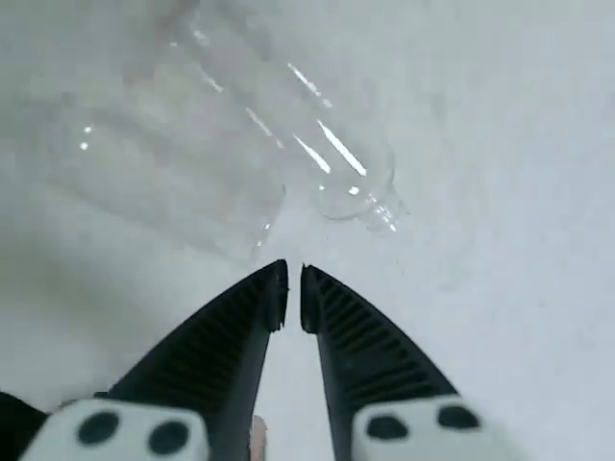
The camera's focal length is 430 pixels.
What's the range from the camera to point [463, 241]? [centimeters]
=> 21 centimeters
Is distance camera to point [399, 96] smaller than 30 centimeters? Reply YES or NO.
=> YES
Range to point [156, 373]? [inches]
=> 4 inches
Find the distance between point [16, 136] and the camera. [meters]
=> 0.19 meters
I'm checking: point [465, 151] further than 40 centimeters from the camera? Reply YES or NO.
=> NO
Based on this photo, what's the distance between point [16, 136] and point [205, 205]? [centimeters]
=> 9 centimeters
